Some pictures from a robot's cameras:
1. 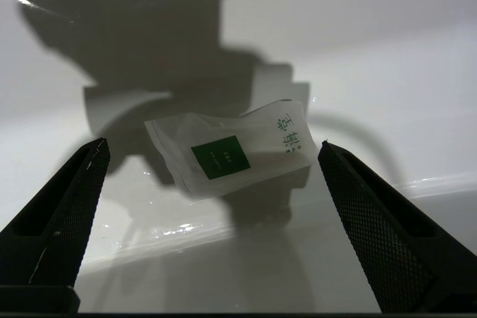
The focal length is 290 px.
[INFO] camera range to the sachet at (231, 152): 7 inches
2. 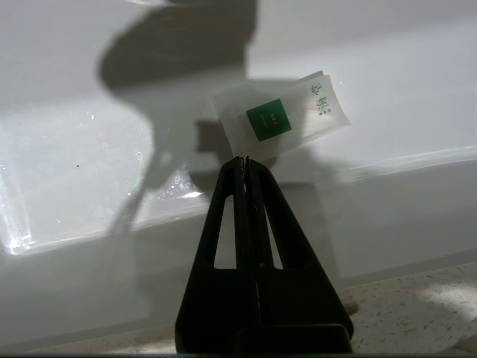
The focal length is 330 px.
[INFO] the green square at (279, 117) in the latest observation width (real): 1 inch
